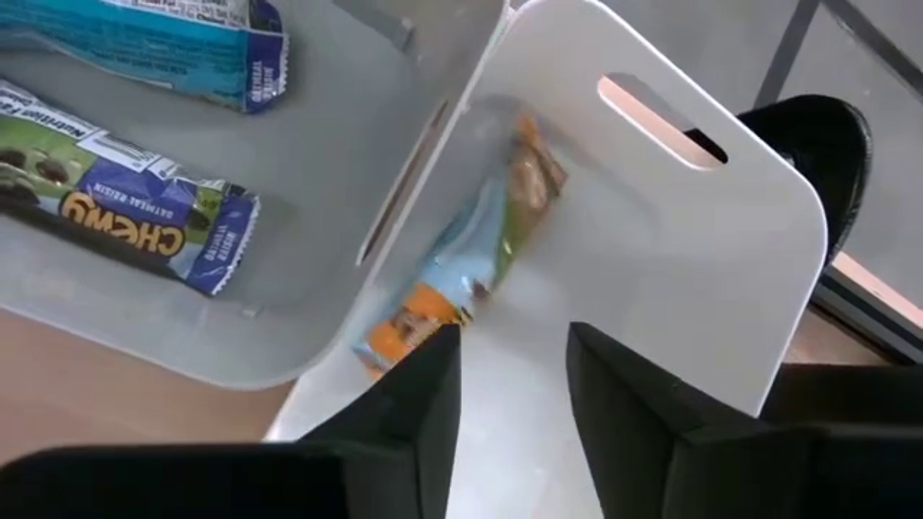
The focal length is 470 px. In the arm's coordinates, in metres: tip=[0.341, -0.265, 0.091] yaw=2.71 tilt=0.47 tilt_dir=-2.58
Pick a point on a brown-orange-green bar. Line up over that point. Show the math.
Brown-orange-green bar: pixel (469, 260)
Spot straight below the gripper: (449, 313)
Gap right in the image ~ 0.008 m
Gap up in the image ~ 0.020 m
Image right, in the arm's axes = (cos(yaw), sin(yaw)) = (cos(2.71), sin(2.71)) = (-0.908, 0.418)
Image up, in the arm's axes = (-sin(yaw), cos(yaw)) = (-0.418, -0.908)
Move = gap right * image right + gap up * image up = 0.008 * (-0.908, 0.418) + 0.020 * (-0.418, -0.908) = (-0.016, -0.015) m
Goal = tip + move = (0.341, -0.265) + (-0.016, -0.015) = (0.325, -0.280) m
Length of the move = sqrt((-0.016)**2 + (-0.015)**2) = 0.022 m
Lined up to begin with (within 0.02 m)? 0.022 >= 0.02, so no
